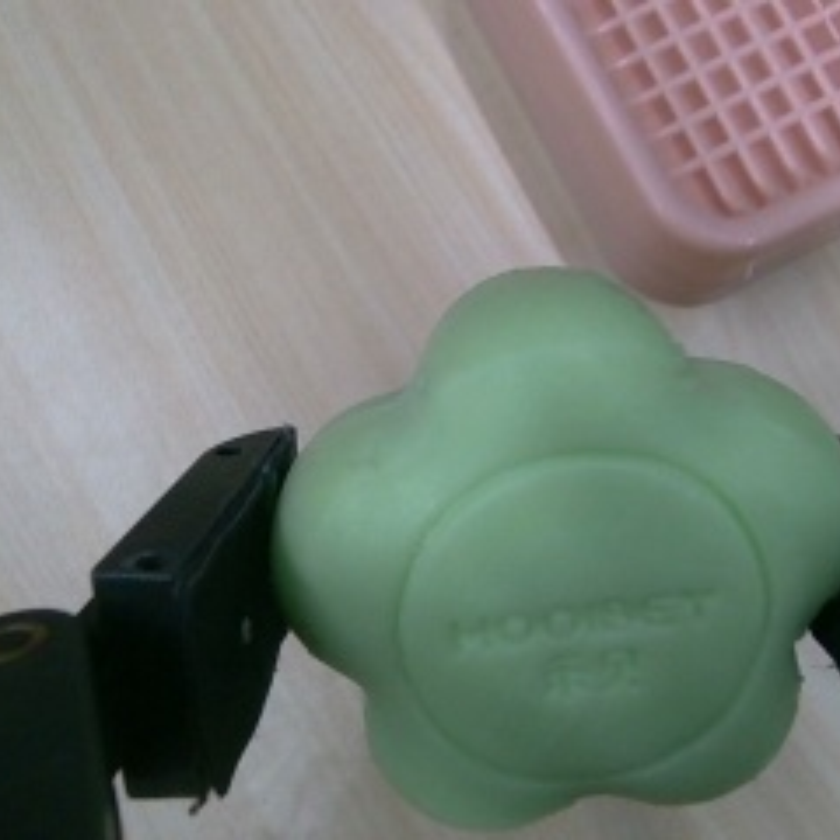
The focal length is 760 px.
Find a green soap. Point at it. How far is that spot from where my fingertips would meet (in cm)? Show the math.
Where the fingertips would meet: pixel (531, 463), depth ≈ 11.2 cm
Green soap: pixel (568, 519), depth ≈ 6.8 cm
Forward = object depth - fingertip depth = 6.8 - 11.2 = -4.4 cm
Right of the fingertips ≈ 0.0 cm
Down from the fingertips ≈ 0.2 cm
Total distance = sqrt(forward^2 + right^2 + down^2) = sqrt((-4.4)^2 + 0.0^2 + 0.2^2) = 4.4 cm
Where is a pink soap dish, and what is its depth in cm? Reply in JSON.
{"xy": [743, 117], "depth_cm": 17.9}
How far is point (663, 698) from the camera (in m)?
0.073
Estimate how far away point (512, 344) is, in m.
0.070
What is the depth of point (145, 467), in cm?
17.8
